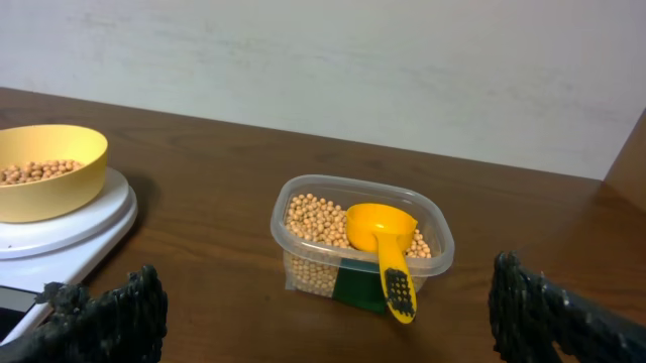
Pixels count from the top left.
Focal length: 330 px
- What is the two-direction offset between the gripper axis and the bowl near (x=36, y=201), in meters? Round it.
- In gripper coordinates, pointing the fingers straight at the bowl near (x=36, y=201) calls for a shift of 0.23 meters to the left and 0.05 meters down.
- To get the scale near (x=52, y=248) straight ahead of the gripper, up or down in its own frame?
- To aim directly at the scale near (x=52, y=248), the end effector must shift, in its own frame, down.
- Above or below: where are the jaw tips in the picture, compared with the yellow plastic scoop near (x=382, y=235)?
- The jaw tips appear below the yellow plastic scoop near (x=382, y=235) in the picture.
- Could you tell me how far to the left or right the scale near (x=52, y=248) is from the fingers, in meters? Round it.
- 0.22 meters to the left, roughly.
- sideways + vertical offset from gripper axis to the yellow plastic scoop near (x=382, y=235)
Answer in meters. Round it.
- Move 0.05 meters to the right and 0.09 meters down.
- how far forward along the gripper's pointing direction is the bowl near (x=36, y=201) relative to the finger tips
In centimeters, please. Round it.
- 15 centimeters more.
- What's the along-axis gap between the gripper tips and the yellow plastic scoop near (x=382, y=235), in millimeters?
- It's 159 millimeters.
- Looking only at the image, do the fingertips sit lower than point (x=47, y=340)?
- No.
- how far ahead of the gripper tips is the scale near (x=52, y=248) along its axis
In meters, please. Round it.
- That'd be 0.15 meters.
